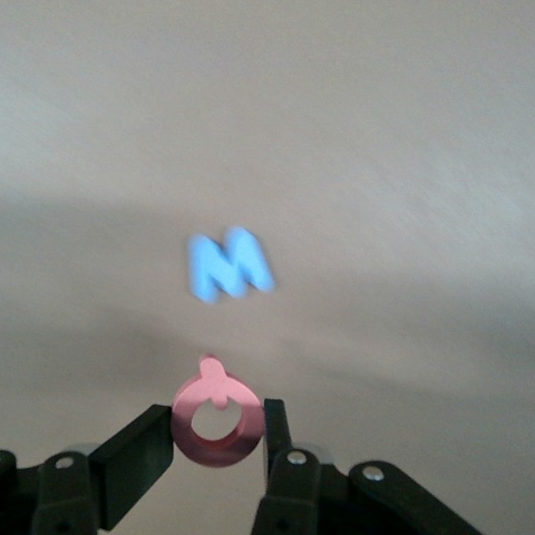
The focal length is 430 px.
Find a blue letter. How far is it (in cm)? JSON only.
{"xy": [221, 268], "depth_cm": 22.0}
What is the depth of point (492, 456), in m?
0.238
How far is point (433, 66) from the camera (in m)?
0.210
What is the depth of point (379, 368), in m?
0.232
